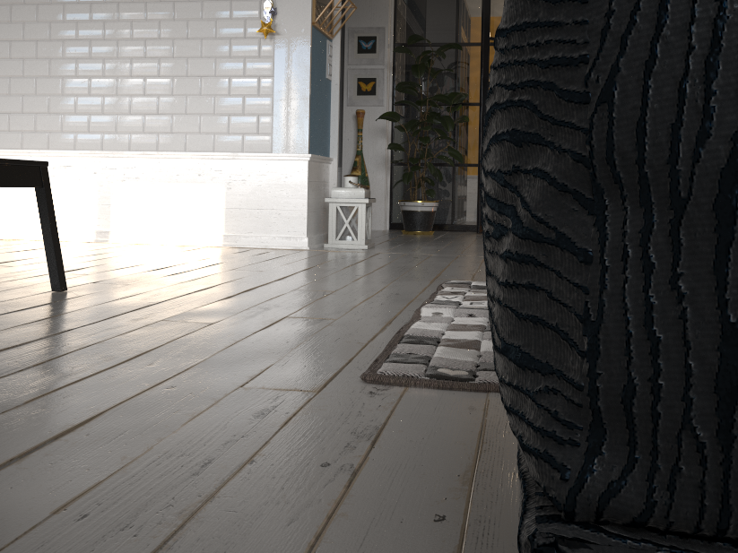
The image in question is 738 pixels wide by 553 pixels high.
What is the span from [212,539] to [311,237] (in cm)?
418

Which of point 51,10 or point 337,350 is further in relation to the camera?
point 51,10

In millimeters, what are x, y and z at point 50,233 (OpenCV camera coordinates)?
(-1101, -151, 2776)

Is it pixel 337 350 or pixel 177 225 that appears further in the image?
pixel 177 225

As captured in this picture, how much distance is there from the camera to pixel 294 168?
4929 millimetres

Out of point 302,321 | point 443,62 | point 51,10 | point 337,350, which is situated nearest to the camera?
point 337,350

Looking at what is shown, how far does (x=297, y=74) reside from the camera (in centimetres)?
484

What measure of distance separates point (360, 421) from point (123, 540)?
1.67 feet

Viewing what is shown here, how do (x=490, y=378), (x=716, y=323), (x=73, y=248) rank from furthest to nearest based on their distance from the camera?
(x=73, y=248)
(x=490, y=378)
(x=716, y=323)

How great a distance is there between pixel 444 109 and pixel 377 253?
3129mm

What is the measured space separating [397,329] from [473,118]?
5530mm

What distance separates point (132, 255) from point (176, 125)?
1.12 m

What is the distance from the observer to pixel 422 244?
567 centimetres

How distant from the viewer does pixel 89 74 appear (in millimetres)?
5104

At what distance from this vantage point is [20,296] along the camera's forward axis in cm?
272

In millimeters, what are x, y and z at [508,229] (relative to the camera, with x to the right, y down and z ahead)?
(89, -30, 499)

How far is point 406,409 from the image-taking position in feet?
4.66

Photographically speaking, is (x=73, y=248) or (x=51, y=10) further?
(x=51, y=10)

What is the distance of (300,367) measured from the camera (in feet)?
5.67

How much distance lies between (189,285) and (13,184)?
757mm

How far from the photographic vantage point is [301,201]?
16.2ft

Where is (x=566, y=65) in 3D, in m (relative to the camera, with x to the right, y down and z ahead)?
(0.11, -0.11, 0.42)

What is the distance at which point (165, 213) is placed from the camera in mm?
5125
